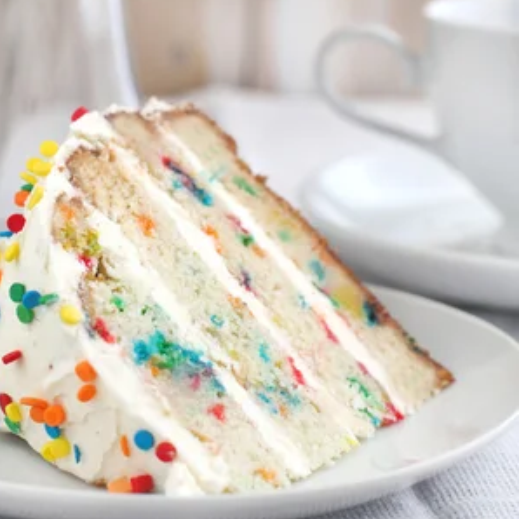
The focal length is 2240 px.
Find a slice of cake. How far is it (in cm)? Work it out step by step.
Position in the image: (181, 317)
Edge pixels: (7, 227), (387, 425)
Size in pixels = √((387 − 7)² + (425 − 227)²) = 428 px
True size ≈ 9.7 cm
Depth = focal length × true size / size in pixels = 2240 × 9.7 / 428 = 50.8 cm
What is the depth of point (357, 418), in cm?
51.1
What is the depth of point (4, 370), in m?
0.501
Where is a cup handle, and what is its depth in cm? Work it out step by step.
Position in the image: (354, 107)
Edge pixels: (333, 32), (432, 152)
Size in pixels = √((432 − 333)² + (152 − 32)²) = 156 px
True size ≈ 4.9 cm
Depth = focal length × true size / size in pixels = 2240 × 4.9 / 156 = 70.4 cm
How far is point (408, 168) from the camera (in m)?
0.704
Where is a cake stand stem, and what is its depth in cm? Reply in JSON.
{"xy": [33, 96], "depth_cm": 70.4}
